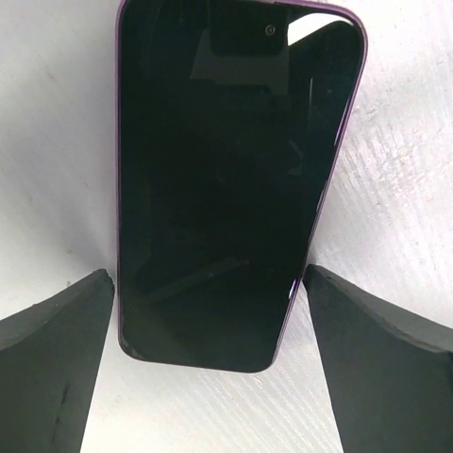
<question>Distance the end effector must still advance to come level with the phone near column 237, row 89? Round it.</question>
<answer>1 inch</answer>
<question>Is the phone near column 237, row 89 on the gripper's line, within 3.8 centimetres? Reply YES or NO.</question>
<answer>NO</answer>
